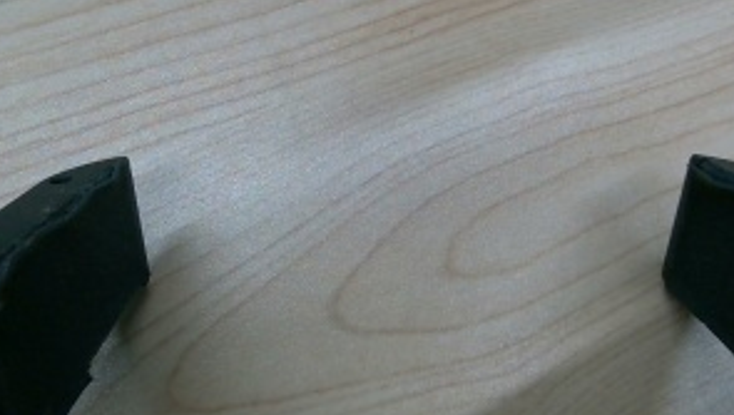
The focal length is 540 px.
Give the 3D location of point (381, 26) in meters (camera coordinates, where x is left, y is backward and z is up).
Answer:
(-0.003, -0.117, 0.040)

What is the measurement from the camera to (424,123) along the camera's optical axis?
10.9cm

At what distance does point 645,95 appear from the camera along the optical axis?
113 millimetres

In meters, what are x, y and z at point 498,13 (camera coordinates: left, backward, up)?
(-0.029, -0.119, 0.043)

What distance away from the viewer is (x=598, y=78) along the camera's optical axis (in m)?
0.114

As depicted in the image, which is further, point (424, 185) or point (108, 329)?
point (424, 185)

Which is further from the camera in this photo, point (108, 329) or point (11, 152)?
point (11, 152)

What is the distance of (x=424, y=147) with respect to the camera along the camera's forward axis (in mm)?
107

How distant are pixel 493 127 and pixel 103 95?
80 mm

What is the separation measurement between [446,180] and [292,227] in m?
0.031

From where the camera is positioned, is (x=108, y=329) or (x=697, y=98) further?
(x=697, y=98)

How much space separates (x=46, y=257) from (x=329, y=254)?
0.155 ft

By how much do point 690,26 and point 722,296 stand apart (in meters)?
0.072

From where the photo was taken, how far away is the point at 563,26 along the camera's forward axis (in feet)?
0.389

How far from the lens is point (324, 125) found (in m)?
0.108

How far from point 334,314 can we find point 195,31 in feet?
0.224

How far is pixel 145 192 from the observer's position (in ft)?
0.337

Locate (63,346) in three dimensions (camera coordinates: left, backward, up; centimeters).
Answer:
(3.7, -6.7, -1.7)

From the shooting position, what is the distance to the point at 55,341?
6.5 cm

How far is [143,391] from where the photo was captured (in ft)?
0.295
